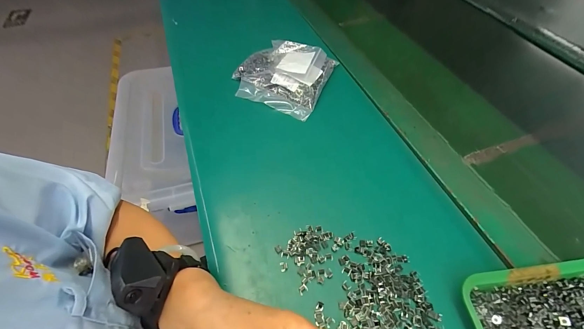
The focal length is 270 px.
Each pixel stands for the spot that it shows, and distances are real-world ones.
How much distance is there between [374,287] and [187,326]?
176 mm

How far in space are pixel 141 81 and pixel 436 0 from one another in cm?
102.6

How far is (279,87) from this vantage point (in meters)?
0.43

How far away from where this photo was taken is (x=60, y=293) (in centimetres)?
19.2

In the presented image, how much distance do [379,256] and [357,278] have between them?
0.119 feet

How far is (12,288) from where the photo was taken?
171 millimetres

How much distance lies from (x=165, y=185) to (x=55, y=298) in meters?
0.61

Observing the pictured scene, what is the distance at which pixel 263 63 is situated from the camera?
1.550ft

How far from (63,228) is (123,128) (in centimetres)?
85.0

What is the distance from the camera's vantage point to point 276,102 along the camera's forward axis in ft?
1.42

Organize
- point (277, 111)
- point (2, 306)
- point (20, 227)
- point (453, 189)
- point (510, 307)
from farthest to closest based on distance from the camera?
1. point (277, 111)
2. point (453, 189)
3. point (510, 307)
4. point (20, 227)
5. point (2, 306)

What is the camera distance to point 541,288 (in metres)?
0.26

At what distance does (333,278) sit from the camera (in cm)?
27.9

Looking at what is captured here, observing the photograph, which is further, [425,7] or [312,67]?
[425,7]

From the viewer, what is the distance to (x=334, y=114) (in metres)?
0.45

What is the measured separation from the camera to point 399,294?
270 millimetres

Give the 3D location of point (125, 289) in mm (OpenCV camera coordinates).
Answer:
(-118, 88, 192)

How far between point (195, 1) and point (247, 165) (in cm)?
45.5

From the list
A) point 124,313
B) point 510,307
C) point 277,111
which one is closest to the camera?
point 124,313

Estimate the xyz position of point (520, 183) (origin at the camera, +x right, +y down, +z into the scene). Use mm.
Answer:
(424, 36, 503)

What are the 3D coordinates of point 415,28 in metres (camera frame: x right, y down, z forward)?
(0.406, -0.448, 0.894)

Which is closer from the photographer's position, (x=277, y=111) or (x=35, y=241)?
(x=35, y=241)

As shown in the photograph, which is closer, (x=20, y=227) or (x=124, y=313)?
(x=20, y=227)
